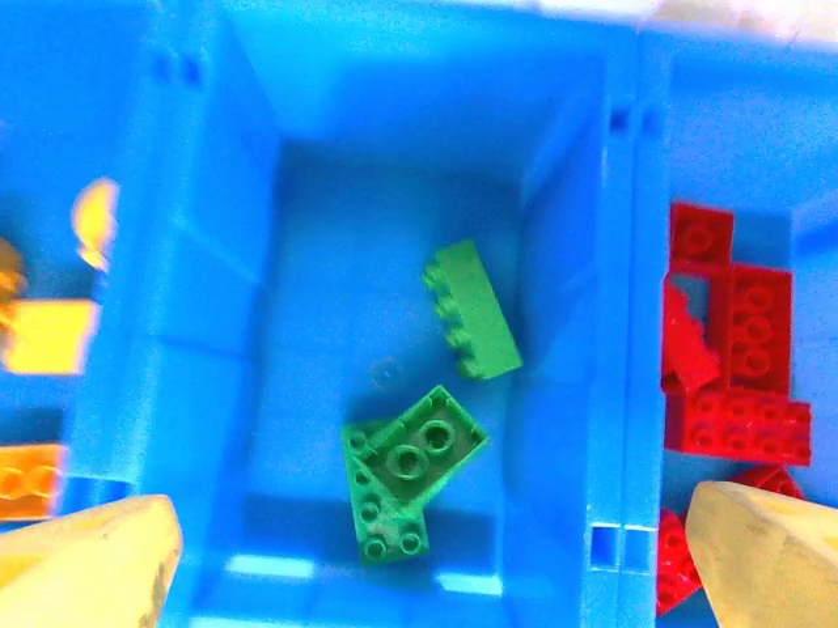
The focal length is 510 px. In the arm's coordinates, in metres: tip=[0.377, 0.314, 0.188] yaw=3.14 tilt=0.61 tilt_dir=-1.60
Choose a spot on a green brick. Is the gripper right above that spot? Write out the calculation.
Green brick: at (473, 310)
Spot straight below the gripper: (425, 454)
Gap right in the image ~ 0.023 m
Gap up in the image ~ 0.063 m
Image right, in the arm's axes = (cos(yaw), sin(yaw)) = (cos(3.14), sin(3.14)) = (-1.000, 0.002)
Image up, in the arm's axes = (-sin(yaw), cos(yaw)) = (-0.002, -1.000)
Move = gap right * image right + gap up * image up = 0.023 * (-1.000, 0.002) + 0.063 * (-0.002, -1.000) = (-0.023, -0.063) m
Goal = tip + move = (0.377, 0.314) + (-0.023, -0.063) = (0.354, 0.251) m
Distance to move = sqrt((-0.023)**2 + (-0.063)**2) = 0.067 m
Lined up (within 0.02 m)? 0.067 >= 0.02, so no
